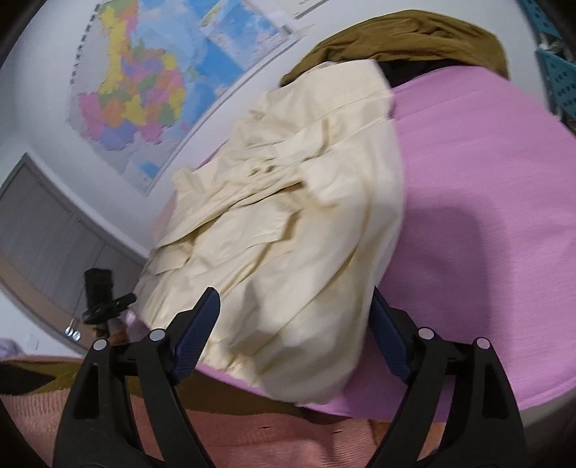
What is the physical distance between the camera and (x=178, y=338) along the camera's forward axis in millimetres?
72

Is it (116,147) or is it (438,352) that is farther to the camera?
(116,147)

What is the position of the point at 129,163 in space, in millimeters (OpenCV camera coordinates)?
(-712, -325, 766)

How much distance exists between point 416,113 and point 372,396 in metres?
0.240

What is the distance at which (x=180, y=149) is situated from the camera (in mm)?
686

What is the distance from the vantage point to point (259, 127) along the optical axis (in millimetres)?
317

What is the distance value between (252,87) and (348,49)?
0.292 m

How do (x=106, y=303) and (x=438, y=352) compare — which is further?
(x=106, y=303)

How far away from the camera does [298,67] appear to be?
0.356 m

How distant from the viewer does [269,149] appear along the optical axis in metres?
0.274

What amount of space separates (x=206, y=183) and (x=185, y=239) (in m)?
0.123

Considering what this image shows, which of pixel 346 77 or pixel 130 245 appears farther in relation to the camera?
pixel 130 245

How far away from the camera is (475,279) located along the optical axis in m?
0.091

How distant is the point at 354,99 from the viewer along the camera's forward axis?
0.673ft

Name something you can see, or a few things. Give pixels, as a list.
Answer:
- pink cover [486, 187]

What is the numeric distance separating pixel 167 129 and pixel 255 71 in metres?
0.373

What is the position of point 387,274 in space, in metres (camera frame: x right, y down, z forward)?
(0.060, 0.023, 0.129)

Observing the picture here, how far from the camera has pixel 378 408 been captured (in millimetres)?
90
